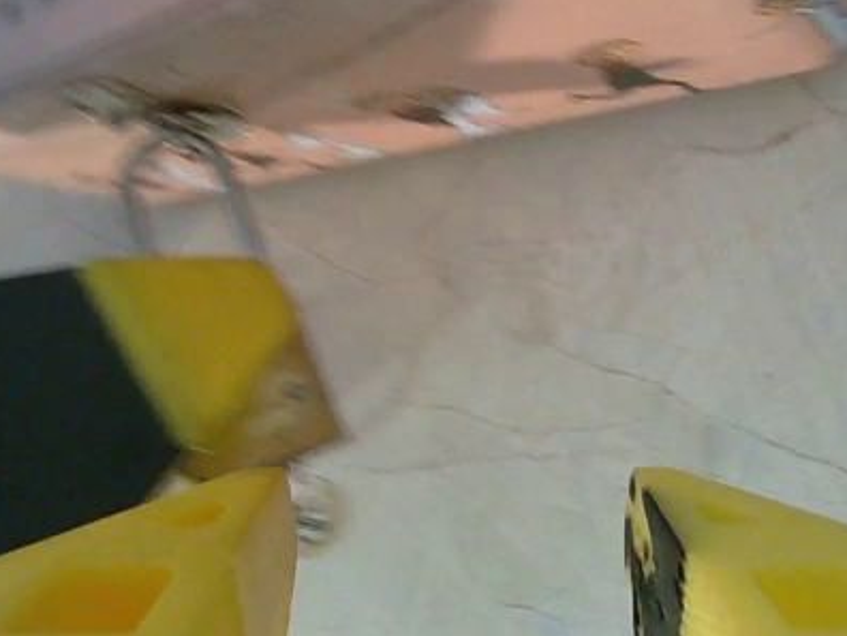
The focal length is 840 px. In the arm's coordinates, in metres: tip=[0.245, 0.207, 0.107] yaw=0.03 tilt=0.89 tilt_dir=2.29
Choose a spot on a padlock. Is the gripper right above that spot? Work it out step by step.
Padlock: pixel (274, 418)
Where the gripper would land: (750, 440)
Offset right in the picture ≈ -0.063 m
Offset up in the picture ≈ 0.006 m
Picture right, in the arm's axes = (cos(yaw), sin(yaw)) = (cos(0.03), sin(0.03)) = (1.000, 0.030)
Picture up, in the arm's axes = (-sin(yaw), cos(yaw)) = (-0.030, 1.000)
Move = offset right × picture right + offset up × picture up = -0.063 × (1.000, 0.030) + 0.006 × (-0.030, 1.000) = (-0.063, 0.004) m
New position = tip + move = (0.245, 0.207) + (-0.063, 0.004) = (0.182, 0.211) m
Length of the move = √((-0.063)² + 0.004²) = 0.063 m
Lined up (within 0.02 m)? 0.063 ≥ 0.02, so no
